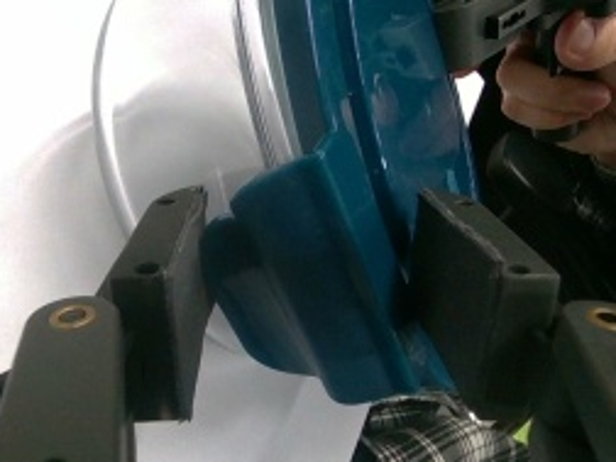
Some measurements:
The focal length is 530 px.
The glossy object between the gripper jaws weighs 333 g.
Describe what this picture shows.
Two dark grey gripper jaws are positioned around the glossy teal handle of a rounded object with a pale, see-through section, while a person's hand grips a dark handle at the top right.
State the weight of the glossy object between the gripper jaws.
It weighs 333 g.
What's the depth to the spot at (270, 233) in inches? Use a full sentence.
The spot at (270, 233) sits 3.8 in from the camera.
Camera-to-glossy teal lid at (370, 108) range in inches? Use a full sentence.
The image puts the glossy teal lid at (370, 108) at a depth of 4.1 in.
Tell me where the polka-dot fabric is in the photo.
The fabric at the bottom of the photo is plaid, not polka-dot.
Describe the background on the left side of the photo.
It is a plain, bright white background.
